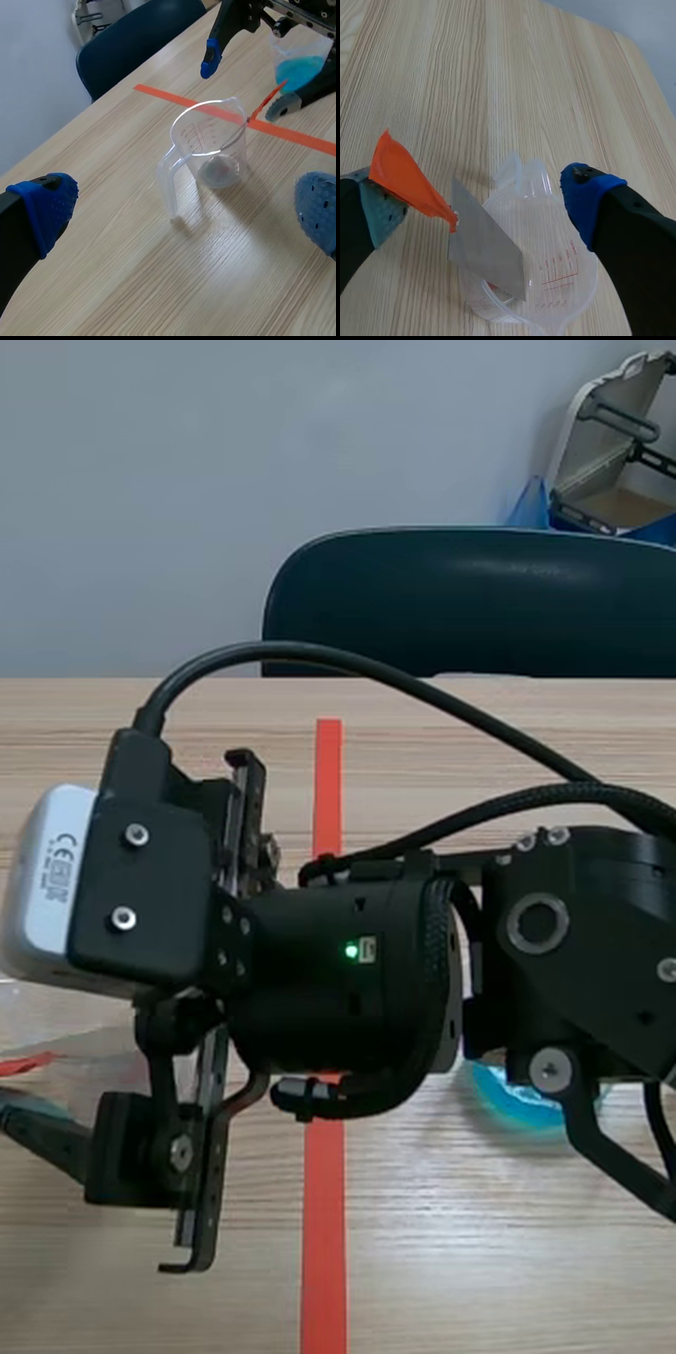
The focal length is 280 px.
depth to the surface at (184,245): 13.1 inches
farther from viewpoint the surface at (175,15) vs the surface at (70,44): the surface at (70,44)
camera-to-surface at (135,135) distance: 20.1 inches
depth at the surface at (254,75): 20.3 inches
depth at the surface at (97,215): 16.2 inches
